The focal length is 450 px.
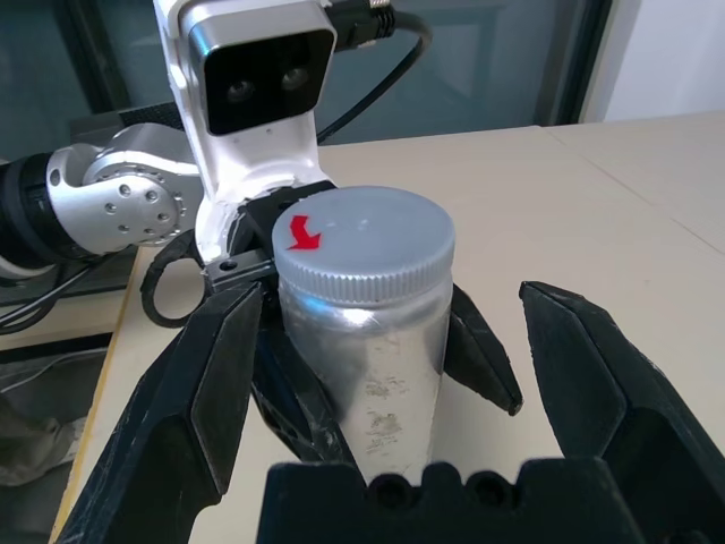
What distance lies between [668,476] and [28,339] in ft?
5.309

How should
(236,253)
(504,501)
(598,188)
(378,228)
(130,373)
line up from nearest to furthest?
(504,501)
(378,228)
(236,253)
(130,373)
(598,188)

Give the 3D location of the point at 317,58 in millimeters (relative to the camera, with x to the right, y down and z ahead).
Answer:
(-13, -73, 152)

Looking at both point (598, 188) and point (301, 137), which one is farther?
point (598, 188)

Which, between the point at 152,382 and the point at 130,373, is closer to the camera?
the point at 152,382

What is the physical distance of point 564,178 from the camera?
590 millimetres

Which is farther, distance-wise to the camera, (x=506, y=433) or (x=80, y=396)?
(x=80, y=396)

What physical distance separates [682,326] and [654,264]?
3.59 inches

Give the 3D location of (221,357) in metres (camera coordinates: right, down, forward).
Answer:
(-0.027, 0.017, 0.091)

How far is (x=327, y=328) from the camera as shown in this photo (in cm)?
11.8

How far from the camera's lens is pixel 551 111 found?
1.469 metres

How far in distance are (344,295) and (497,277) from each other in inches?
13.60

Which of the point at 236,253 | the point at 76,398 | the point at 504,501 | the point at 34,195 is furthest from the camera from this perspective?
the point at 76,398

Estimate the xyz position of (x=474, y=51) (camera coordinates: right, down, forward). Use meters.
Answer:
(0.342, -0.632, 1.266)

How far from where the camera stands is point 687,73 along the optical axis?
1268 mm

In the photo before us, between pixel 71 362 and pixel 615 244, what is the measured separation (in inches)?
57.42

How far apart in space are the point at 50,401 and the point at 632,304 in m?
1.398

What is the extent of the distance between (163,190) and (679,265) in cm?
45.9

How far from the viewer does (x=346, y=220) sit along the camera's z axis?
12.6 cm

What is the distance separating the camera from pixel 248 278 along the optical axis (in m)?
0.151

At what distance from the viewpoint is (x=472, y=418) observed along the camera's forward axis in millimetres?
300

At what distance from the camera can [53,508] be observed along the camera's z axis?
96.2 cm

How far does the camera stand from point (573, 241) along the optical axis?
1.539 ft
